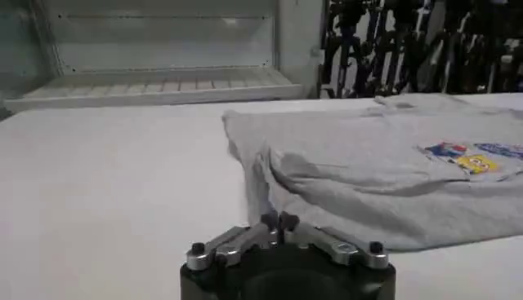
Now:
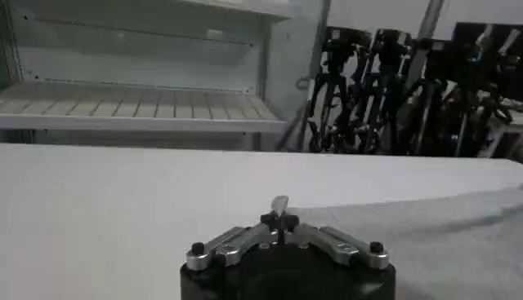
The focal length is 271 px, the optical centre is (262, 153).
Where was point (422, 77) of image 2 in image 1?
[442, 29]
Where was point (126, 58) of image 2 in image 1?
[149, 44]
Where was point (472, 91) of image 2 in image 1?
[500, 39]
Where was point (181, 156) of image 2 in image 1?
[205, 107]
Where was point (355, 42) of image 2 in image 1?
[365, 1]
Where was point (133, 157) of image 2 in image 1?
[164, 110]
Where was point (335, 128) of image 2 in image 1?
[353, 91]
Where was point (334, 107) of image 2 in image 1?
[350, 66]
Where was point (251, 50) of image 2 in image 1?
[263, 23]
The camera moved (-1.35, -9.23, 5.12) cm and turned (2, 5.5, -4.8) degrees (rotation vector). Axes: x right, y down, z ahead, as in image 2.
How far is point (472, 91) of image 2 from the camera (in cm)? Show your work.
Same point in image 1: (500, 39)
Lens distortion: small
Without the rotation = (500, 39) rotated by (-2, -5.5, 4.8) degrees = (462, 75)
Disparity in y = 75 - 91 = -16 px
Pixels from centre = 75 - 153 = -78 px
Depth = (focal length · move down - pixels from centre · move ahead) / disparity = (271 · (-9.23) - (-78) · 5.12) / (-16) = (-2501.33 - (-399.36)) / (-16) = -2101.97 / (-16) = 131.4 cm
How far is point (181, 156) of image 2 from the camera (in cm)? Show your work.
Same point in image 1: (205, 107)
Lens distortion: small
Without the rotation = (205, 107) rotated by (-2, -5.5, 4.8) degrees = (181, 110)
Disparity in y = 110 - 156 = -46 px
Pixels from centre = 110 - 153 = -43 px
Depth = (focal length · move down - pixels from centre · move ahead) / disparity = (271 · (-9.23) - (-43) · 5.12) / (-46) = (-2501.33 - (-220.16)) / (-46) = -2281.17 / (-46) = 49.6 cm
